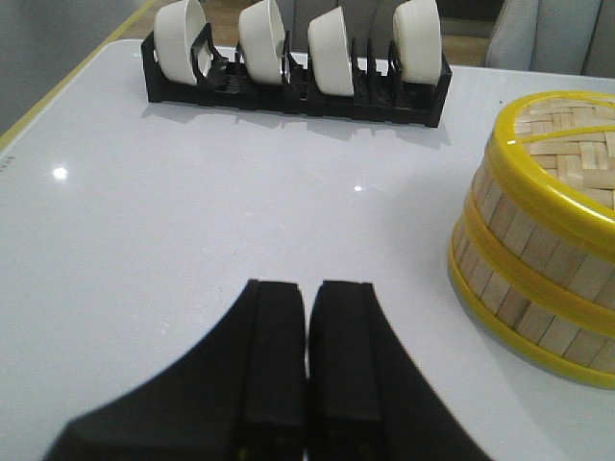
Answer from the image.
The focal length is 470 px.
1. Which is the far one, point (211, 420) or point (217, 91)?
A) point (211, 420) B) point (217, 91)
B
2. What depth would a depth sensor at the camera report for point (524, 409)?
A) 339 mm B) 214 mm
A
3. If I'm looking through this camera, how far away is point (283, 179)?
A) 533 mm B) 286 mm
A
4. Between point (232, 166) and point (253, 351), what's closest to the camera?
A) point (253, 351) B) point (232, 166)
A
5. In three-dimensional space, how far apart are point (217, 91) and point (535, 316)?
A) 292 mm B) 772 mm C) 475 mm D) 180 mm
C
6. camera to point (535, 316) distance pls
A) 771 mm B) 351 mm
B
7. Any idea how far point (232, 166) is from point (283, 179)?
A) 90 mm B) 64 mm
B
